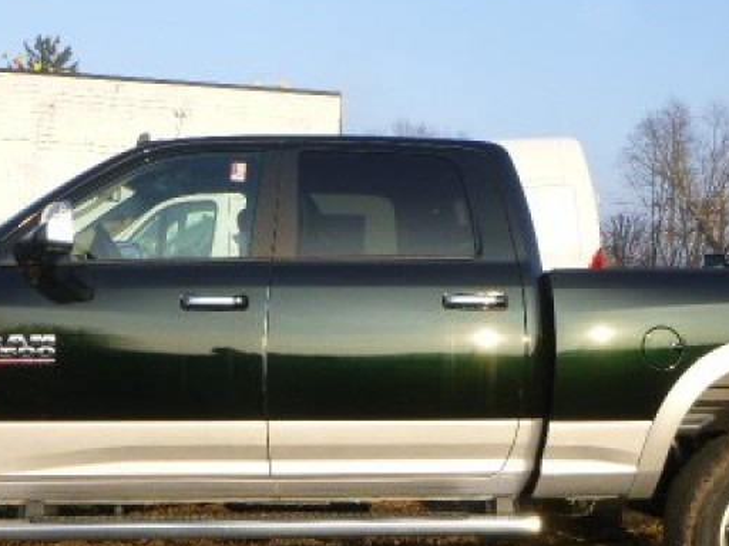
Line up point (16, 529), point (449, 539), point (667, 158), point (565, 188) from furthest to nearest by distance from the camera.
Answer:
point (667, 158) → point (565, 188) → point (449, 539) → point (16, 529)

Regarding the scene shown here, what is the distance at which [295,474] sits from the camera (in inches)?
179

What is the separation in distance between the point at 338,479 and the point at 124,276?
3.91 ft

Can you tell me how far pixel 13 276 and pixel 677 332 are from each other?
266cm

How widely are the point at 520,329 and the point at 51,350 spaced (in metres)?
1.86

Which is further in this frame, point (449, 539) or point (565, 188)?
point (565, 188)

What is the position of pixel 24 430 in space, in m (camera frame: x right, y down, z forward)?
(-1.34, 0.62, 4.42)

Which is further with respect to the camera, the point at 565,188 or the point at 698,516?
the point at 565,188

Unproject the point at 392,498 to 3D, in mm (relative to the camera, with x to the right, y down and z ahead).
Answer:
(110, 916, 4636)

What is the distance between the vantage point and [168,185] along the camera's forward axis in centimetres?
477

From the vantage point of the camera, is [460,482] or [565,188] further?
[565,188]

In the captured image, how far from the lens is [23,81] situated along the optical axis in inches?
1074

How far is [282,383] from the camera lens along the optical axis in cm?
447

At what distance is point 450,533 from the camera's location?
4491 mm

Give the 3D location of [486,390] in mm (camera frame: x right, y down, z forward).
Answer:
(481, 465, 4538)

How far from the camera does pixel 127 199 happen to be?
472cm

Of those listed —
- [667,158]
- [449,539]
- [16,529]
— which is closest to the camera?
[16,529]

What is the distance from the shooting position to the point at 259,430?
14.7 feet

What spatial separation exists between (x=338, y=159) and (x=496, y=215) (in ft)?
2.34

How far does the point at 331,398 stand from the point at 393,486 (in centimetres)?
46

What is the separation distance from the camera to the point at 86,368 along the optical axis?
441 cm

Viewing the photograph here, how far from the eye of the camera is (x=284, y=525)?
4431 mm

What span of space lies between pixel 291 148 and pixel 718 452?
215 centimetres
